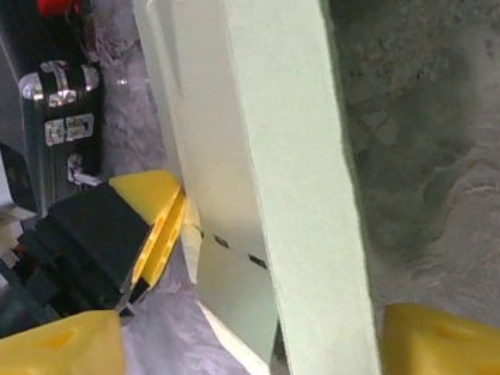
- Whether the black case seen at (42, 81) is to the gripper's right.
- no
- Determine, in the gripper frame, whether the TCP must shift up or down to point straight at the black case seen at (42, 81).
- Shift down.
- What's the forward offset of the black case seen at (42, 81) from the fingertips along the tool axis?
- It's 0.337 m.
